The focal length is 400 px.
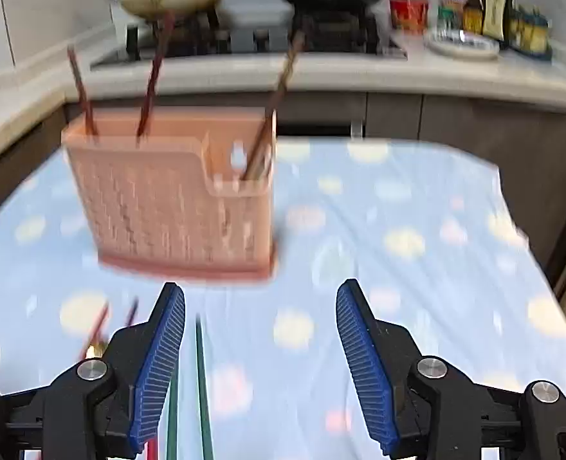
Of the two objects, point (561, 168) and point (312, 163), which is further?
point (561, 168)

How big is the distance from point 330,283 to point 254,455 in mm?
179

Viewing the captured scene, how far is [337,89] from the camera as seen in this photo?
75.4 centimetres

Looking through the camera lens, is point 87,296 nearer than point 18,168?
Yes

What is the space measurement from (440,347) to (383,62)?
0.646 metres

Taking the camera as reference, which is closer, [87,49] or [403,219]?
[403,219]

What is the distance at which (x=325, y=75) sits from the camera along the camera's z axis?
0.735 m

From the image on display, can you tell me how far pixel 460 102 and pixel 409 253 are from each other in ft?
1.700

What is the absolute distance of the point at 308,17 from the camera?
3.088ft

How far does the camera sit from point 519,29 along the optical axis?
0.900 metres

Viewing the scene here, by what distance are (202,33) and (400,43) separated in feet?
1.771

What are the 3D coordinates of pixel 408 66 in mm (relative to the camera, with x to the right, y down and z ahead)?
(265, -333, 752)

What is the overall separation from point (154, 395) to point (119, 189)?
0.276 meters

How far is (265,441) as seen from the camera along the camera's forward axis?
9.95 inches

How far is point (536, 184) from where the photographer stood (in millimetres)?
869

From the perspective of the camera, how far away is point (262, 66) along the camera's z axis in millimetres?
747

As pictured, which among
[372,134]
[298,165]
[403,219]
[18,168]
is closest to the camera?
[403,219]

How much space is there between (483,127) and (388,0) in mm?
607

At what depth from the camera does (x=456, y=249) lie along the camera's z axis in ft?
1.332

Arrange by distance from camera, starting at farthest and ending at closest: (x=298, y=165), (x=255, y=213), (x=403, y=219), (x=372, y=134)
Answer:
(x=372, y=134)
(x=298, y=165)
(x=403, y=219)
(x=255, y=213)

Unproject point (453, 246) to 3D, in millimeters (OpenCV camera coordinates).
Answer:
(187, 21, 410)

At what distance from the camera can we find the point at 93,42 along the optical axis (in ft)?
3.534

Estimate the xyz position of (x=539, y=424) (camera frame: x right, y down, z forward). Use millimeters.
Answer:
(51, 40, 60)
